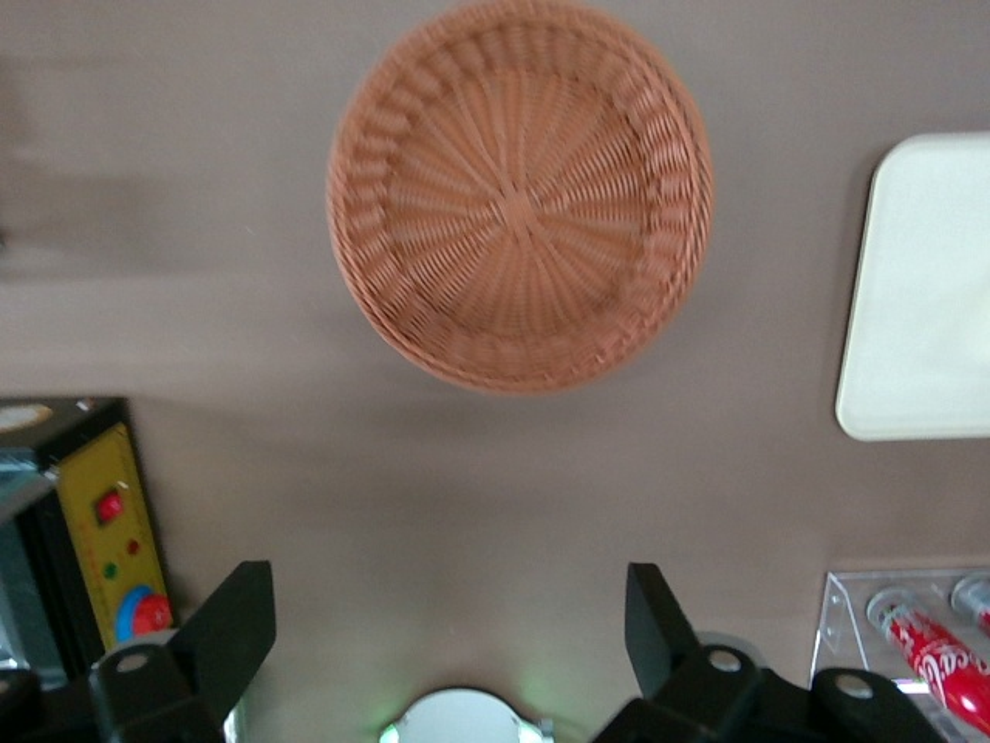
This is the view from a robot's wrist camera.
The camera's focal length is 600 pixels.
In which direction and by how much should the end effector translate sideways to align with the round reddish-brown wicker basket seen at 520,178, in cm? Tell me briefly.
Close to 3.2 centimetres to the right.
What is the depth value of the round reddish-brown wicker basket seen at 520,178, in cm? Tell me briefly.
49.2 centimetres from the camera.
